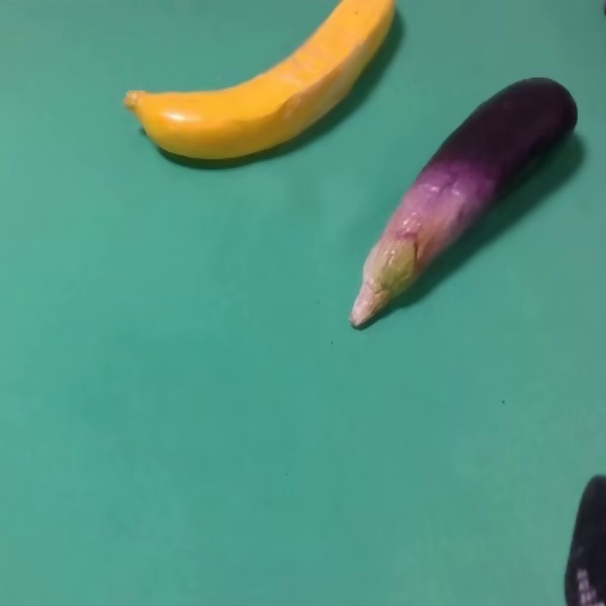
Input: Measured against the eggplant @ (x=517, y=127), does the banana @ (x=248, y=119) sit left or right in the frame?
Output: left
Input: Is the eggplant @ (x=517, y=127) over 2 centimeters across?
Output: yes
